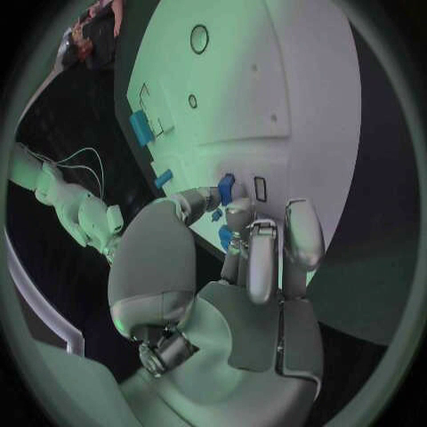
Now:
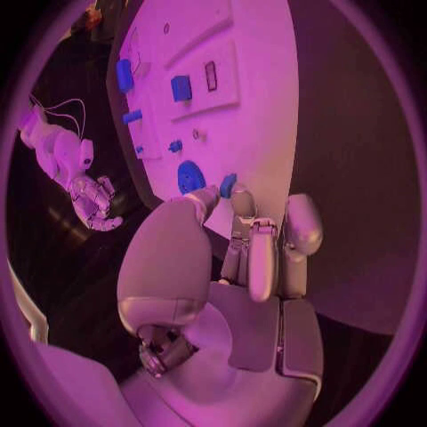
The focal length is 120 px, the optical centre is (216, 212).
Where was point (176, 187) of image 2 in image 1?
[215, 233]
